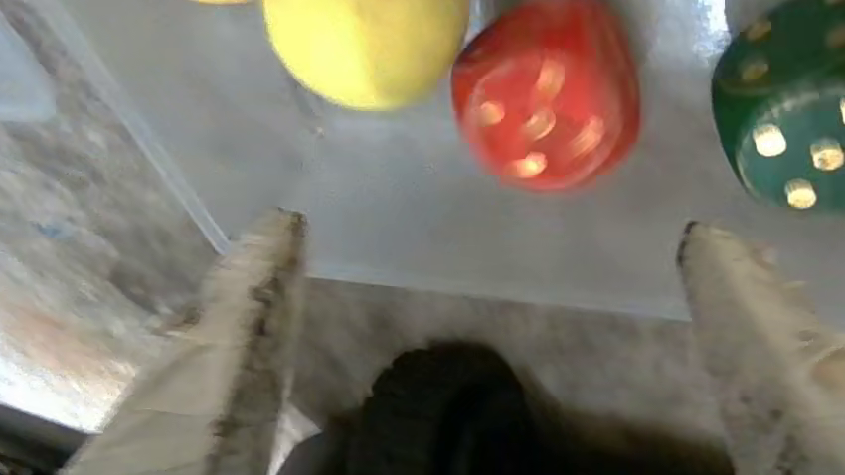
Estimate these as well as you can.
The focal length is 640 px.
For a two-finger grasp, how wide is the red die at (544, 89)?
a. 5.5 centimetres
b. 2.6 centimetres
a
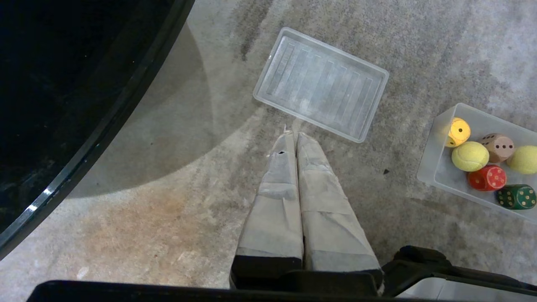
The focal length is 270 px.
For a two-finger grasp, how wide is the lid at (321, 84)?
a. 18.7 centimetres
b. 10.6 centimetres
a
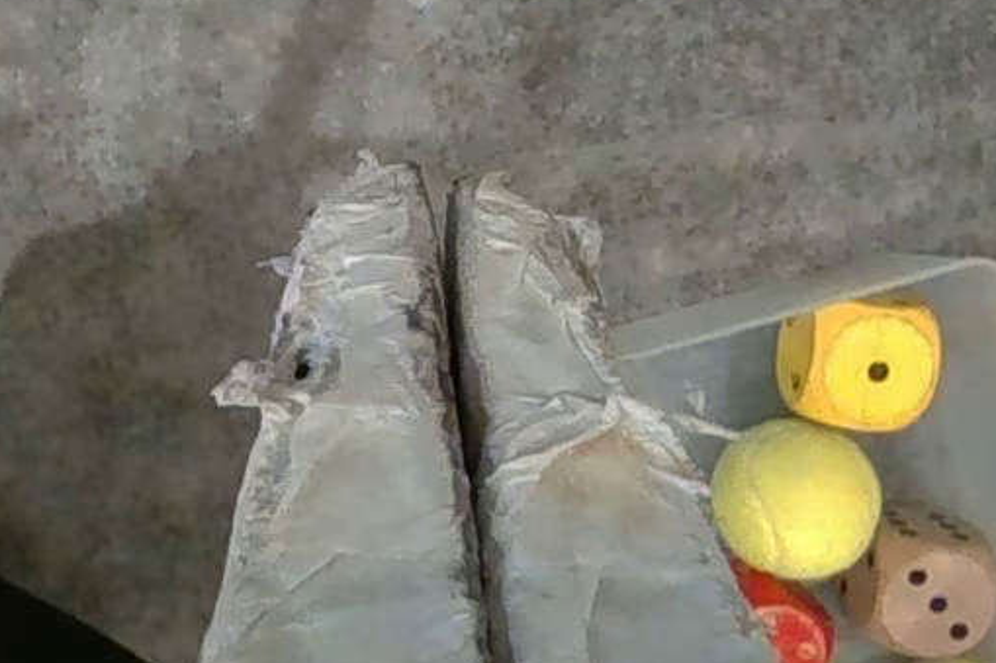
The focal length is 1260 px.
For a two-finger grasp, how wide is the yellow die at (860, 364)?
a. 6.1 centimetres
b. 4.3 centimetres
a
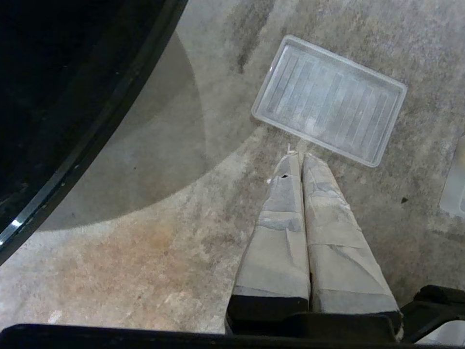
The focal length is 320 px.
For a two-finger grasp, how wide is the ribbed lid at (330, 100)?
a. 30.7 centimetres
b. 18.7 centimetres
b
